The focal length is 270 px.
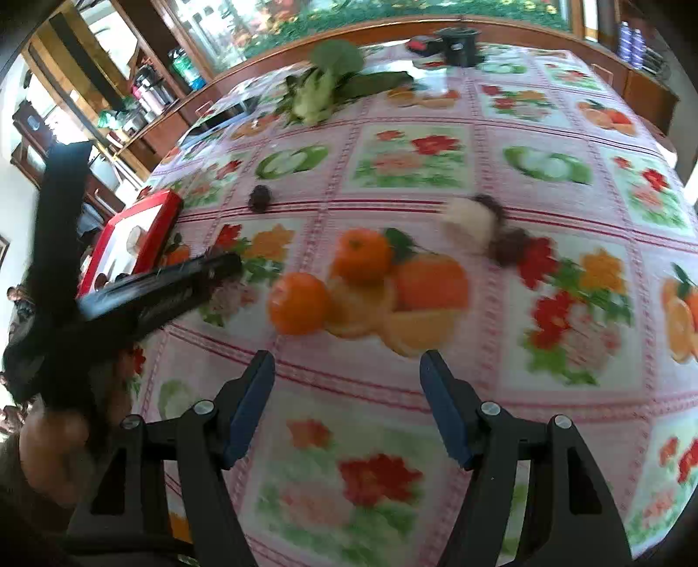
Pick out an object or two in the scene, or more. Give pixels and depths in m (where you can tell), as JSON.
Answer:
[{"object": "pale slice", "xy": [471, 218], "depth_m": 0.129}, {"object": "tray", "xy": [148, 227]}]

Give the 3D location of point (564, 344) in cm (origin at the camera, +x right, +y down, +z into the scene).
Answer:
(11.8, 3.1, 10.8)

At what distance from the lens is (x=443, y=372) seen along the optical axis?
0.094 metres

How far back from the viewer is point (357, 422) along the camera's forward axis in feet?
0.419

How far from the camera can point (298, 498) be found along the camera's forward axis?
0.114 metres

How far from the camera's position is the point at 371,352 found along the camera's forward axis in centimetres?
14.3

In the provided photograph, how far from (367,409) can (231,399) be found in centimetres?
7.5

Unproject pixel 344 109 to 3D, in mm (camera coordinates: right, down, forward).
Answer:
(-2, -210, 267)

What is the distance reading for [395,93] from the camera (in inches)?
10.13

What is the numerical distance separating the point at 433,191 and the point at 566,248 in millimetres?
101

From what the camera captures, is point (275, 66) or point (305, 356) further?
point (275, 66)

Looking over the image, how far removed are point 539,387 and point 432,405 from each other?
0.219 feet

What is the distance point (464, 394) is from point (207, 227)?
26.3 centimetres

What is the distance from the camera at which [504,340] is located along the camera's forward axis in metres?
0.122

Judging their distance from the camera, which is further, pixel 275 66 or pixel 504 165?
pixel 275 66

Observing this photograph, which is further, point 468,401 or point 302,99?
point 302,99

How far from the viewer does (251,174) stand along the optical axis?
25.8 centimetres

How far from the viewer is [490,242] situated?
13.1cm
